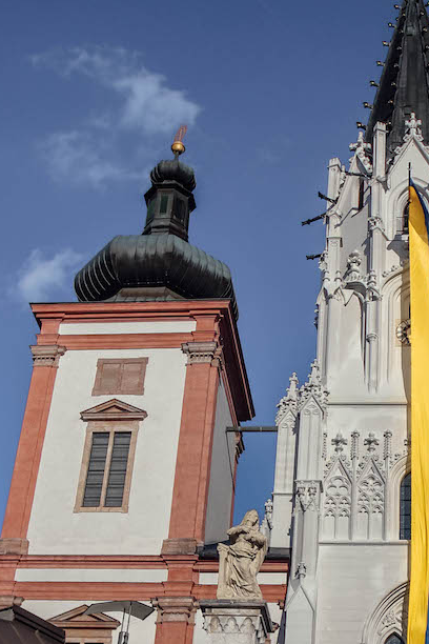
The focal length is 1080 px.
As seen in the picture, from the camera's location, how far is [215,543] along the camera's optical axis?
1167 inches

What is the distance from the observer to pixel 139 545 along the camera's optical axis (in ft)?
95.1

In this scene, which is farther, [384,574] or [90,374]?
[90,374]

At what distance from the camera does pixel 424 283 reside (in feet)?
89.3

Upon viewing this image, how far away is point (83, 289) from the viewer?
3578 cm

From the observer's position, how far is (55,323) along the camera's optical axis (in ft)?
111

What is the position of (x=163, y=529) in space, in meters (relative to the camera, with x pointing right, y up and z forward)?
(-1.40, -5.64, 29.13)

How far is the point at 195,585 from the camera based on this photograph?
27.8 metres

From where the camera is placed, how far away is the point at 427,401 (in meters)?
24.7

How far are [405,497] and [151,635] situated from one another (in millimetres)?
7483

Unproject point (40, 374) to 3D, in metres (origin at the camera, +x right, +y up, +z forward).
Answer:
(-5.17, -1.60, 32.86)

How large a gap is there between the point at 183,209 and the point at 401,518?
16.4m

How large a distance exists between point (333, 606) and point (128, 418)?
8.84m

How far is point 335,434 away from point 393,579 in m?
4.54

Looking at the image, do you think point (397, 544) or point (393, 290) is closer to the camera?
point (397, 544)

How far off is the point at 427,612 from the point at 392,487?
5.90m

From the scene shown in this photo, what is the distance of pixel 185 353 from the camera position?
106 ft

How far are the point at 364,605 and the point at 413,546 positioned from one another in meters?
3.57

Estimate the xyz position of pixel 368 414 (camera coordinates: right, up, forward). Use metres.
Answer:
(4.20, -2.49, 29.16)

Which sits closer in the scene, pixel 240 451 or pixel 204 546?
pixel 204 546

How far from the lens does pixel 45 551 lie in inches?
1158
